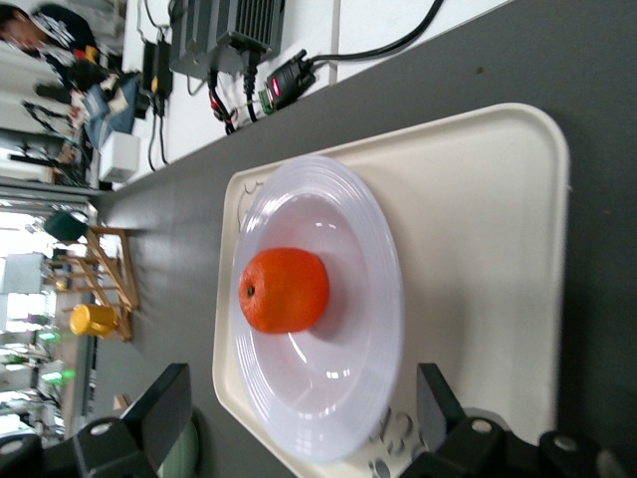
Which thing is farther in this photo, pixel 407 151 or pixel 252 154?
pixel 252 154

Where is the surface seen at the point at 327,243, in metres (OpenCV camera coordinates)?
(0.005, 0.002, 0.302)

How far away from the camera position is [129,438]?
3.97 inches

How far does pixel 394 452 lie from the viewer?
0.822 ft

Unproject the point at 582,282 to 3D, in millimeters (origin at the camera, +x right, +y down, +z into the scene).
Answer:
(120, 19, 175)

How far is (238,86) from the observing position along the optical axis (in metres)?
0.50

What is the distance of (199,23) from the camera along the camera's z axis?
47.7 centimetres

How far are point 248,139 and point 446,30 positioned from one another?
0.879ft

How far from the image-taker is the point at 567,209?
182mm

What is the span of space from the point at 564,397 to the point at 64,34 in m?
3.30

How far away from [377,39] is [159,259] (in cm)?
58.6

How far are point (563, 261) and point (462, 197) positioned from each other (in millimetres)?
64

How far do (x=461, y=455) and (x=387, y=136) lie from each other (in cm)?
21.1

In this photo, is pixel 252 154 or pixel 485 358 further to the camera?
pixel 252 154

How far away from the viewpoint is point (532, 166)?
0.631 feet

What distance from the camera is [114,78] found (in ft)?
3.54

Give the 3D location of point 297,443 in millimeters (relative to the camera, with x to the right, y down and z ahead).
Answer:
(-18, 148, 279)

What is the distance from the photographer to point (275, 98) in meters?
0.40

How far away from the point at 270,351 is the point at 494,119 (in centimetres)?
26.1

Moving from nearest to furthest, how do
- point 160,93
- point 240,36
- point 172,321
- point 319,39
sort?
1. point 319,39
2. point 240,36
3. point 172,321
4. point 160,93

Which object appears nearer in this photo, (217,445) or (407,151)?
(407,151)

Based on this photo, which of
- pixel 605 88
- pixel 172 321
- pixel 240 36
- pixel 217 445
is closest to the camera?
pixel 605 88

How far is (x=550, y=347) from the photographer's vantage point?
181 mm
